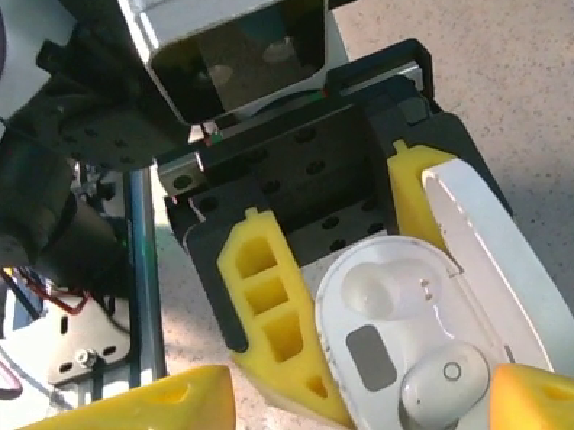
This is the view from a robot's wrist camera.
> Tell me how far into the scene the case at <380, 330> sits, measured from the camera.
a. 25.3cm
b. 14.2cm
b
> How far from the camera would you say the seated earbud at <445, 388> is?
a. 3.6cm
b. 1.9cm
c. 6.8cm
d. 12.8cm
d
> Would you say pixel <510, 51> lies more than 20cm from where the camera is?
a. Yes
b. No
a
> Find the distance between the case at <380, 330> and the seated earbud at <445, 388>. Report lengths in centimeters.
2.2cm
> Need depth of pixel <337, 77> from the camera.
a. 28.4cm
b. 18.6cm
b
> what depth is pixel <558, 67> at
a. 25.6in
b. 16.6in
b
